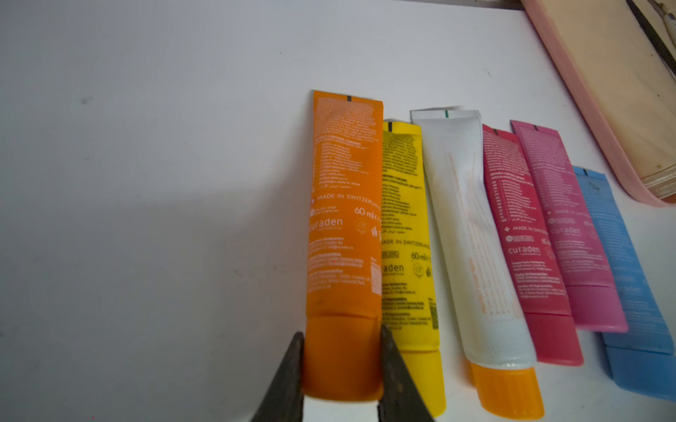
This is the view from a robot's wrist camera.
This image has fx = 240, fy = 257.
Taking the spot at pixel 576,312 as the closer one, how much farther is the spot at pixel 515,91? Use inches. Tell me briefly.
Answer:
Roughly 2.8 inches farther from the camera.
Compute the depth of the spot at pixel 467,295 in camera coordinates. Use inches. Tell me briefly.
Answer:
It's 5.0 inches away.
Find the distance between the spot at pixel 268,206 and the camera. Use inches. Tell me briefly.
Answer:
The depth is 5.1 inches.
